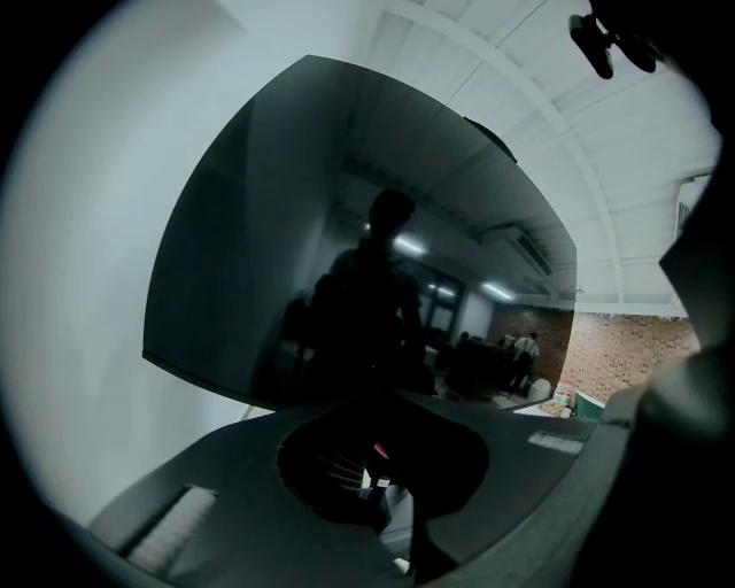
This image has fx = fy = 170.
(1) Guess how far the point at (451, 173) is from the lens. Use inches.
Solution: The camera is 66.0 inches from the point at (451, 173).
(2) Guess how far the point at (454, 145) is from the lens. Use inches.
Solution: The camera is 51.3 inches from the point at (454, 145).
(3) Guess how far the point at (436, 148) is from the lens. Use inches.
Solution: The camera is 55.9 inches from the point at (436, 148).
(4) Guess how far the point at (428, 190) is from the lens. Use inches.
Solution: The camera is 82.4 inches from the point at (428, 190).
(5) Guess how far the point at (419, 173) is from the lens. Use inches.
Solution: The camera is 73.2 inches from the point at (419, 173).
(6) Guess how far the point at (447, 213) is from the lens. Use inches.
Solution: The camera is 95.2 inches from the point at (447, 213).
